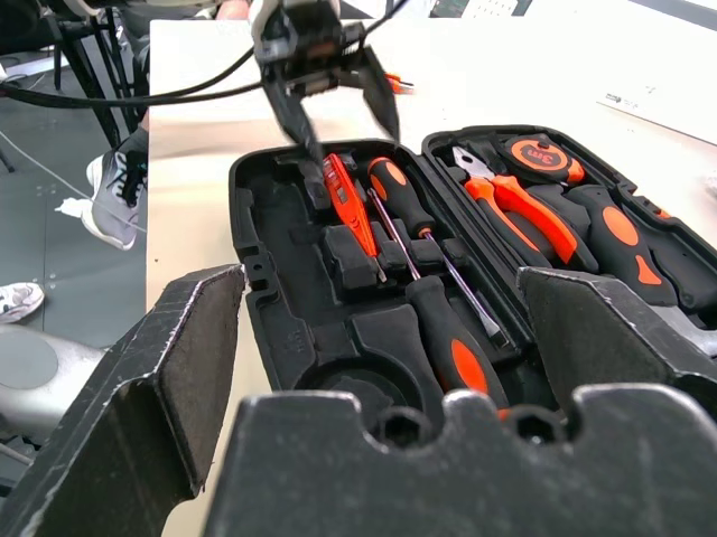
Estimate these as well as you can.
closer one (pixel (415, 168), pixel (348, 228)): pixel (348, 228)
closer one (pixel (564, 161), pixel (98, 226)): pixel (564, 161)
closer one (pixel (467, 132), pixel (282, 449)): pixel (282, 449)
pixel (594, 338) → pixel (98, 226) length: 37.9 inches
lens-to-pixel (594, 338) distance: 2.9 inches
real distance pixel (282, 449) to pixel (564, 161): 14.4 inches
